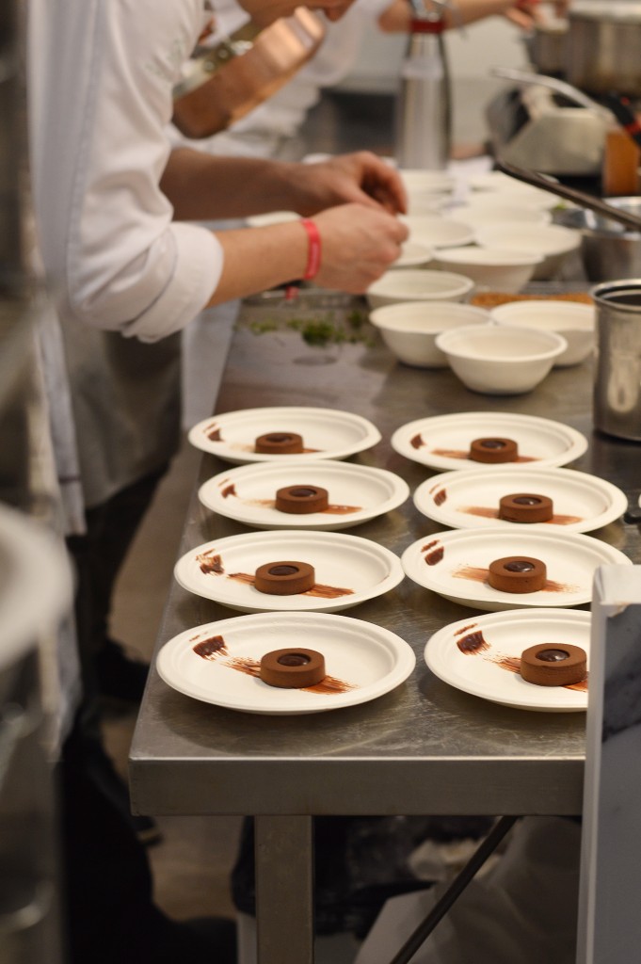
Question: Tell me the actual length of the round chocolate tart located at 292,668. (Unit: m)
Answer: Approximately 0.06 meters.

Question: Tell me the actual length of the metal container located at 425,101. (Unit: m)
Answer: Approximately 0.27 meters.

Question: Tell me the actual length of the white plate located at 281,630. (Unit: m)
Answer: Approximately 0.24 meters.

